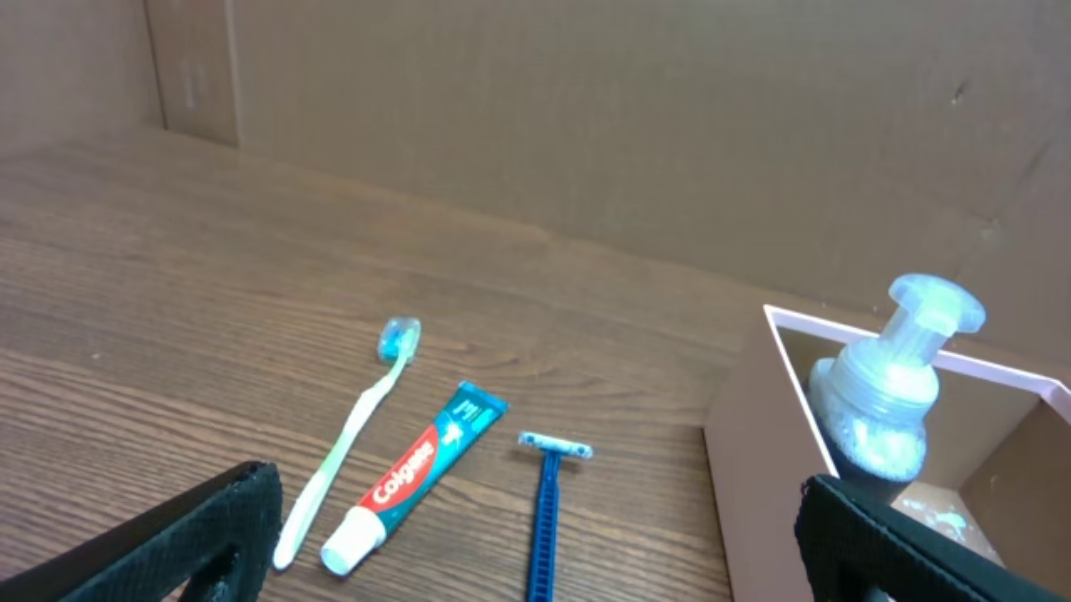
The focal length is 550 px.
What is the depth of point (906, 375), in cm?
23.7
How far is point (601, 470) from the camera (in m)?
0.329
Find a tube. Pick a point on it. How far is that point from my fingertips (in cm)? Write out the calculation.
Where the fingertips would meet: at (530, 495), depth ≈ 9.5 cm
Tube: at (474, 408), depth ≈ 33.8 cm
Forward = object depth - fingertip depth = 33.8 - 9.5 = 24.3 cm
Right of the fingertips ≈ -3.7 cm
Down from the fingertips ≈ 3.2 cm
Total distance = √(forward² + right² + down²) = √(24.3² + (-3.7)² + 3.2²) = 24.8 cm
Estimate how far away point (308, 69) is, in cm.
57.4
